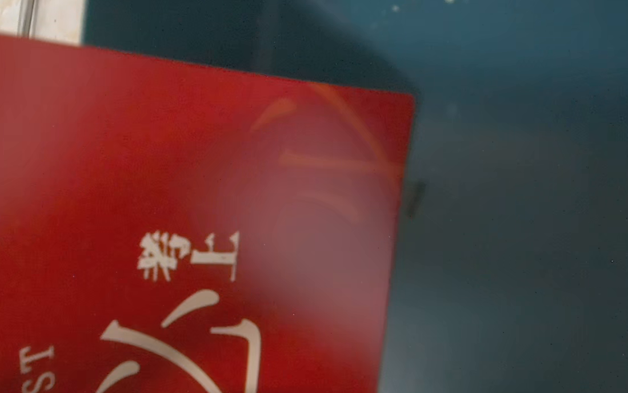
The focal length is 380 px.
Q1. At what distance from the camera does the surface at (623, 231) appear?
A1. about 8.1 cm

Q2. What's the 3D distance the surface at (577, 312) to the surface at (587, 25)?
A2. about 4.7 cm

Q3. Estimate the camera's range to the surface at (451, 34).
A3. about 9.5 cm

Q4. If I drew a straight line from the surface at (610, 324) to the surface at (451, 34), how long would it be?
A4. about 5.9 cm

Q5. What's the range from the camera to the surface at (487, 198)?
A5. about 9.0 cm

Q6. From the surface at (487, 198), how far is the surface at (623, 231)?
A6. about 2.0 cm

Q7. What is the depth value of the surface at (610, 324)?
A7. about 8.0 cm

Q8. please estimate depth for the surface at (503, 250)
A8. about 8.9 cm

